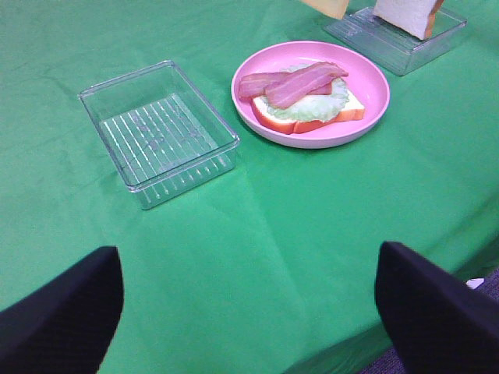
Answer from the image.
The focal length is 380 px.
Operator: Is the reddish bacon strip at (283, 93) left or right of the robot hand?
[1] right
[2] left
Robot: [1] right
Operator: After going 40 inches forward, am I still short of the reddish bacon strip at (283, 93)?
[1] No
[2] Yes
Robot: [1] No
